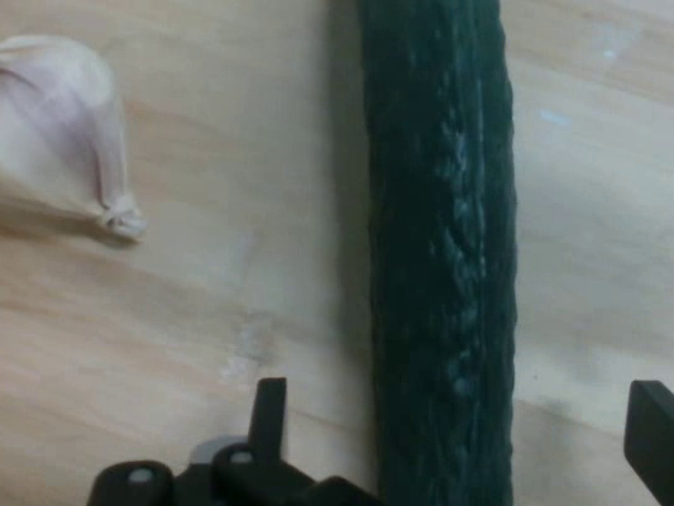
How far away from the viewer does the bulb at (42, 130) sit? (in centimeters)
19.1 centimeters.

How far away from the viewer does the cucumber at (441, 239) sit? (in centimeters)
19.4 centimeters.

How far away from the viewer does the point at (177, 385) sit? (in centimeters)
22.6 centimeters.

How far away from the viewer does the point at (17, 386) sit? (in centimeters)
22.7 centimeters.

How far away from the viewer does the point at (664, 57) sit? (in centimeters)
23.0 centimeters.

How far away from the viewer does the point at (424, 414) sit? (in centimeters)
19.5 centimeters.

